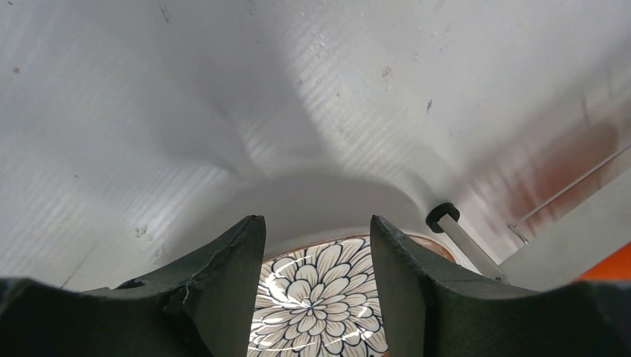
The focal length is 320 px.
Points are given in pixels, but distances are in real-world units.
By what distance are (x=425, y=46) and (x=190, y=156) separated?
0.388 ft

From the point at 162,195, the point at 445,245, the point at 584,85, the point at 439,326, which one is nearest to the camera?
the point at 439,326

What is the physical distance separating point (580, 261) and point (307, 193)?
15.3 centimetres

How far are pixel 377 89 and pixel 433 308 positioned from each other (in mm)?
113

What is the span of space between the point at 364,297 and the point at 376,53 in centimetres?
17.3

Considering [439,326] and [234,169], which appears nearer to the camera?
[439,326]

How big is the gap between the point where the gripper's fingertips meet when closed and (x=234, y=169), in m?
0.046

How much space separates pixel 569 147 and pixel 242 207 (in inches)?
9.36

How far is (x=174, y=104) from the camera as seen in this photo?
0.419 feet

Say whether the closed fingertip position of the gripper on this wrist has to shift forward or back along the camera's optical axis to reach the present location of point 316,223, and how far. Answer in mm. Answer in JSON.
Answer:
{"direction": "forward", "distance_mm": 45}

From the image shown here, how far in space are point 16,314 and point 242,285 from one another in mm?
78

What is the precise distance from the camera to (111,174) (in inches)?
5.34

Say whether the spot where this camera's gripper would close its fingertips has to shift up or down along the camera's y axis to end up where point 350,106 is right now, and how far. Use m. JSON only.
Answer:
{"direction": "up", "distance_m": 0.054}

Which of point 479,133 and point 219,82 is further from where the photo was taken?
point 479,133

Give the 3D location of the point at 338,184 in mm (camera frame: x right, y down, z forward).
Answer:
(10, 2, 182)

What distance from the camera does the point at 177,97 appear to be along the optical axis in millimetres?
127

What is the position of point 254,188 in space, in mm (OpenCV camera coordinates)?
(-34, 4, 164)

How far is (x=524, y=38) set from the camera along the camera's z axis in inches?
6.51

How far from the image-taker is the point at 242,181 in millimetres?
160

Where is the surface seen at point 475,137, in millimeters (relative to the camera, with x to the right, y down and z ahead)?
(95, -27, 197)

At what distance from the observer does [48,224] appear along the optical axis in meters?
0.140

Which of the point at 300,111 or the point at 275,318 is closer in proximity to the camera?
the point at 300,111

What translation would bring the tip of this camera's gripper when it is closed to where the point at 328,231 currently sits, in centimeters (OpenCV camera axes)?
(0.7, 1.3, 5.2)

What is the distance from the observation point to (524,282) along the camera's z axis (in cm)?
18.4

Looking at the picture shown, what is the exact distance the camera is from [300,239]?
7.75 inches

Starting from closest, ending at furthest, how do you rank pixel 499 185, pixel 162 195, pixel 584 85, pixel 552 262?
pixel 162 195
pixel 552 262
pixel 584 85
pixel 499 185

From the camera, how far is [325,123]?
15.6 centimetres
